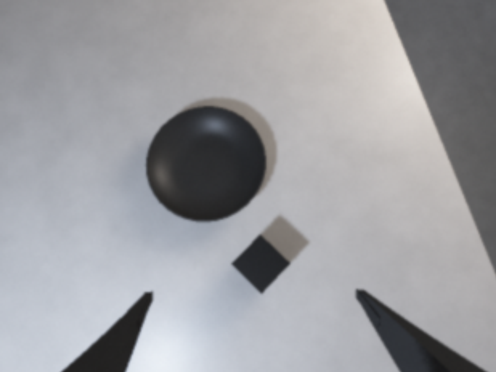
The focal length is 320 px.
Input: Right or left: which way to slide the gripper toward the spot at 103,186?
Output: left
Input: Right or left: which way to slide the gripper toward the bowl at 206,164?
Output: left
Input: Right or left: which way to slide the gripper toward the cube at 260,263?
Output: right
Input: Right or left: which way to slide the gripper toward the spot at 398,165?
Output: right
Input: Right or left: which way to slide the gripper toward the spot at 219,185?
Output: left
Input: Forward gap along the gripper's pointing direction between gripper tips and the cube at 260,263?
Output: 0.258 meters
